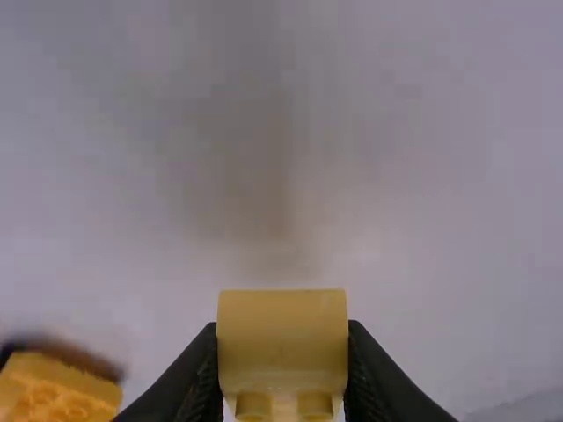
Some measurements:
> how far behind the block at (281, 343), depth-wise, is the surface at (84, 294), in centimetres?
5.9 cm
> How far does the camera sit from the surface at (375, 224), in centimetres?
12.5 cm
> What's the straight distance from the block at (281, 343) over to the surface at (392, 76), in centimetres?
7.4 cm
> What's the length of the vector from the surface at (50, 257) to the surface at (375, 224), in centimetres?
11.9 cm
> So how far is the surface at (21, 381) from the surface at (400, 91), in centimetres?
17.6 cm
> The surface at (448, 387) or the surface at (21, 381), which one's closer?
the surface at (21, 381)
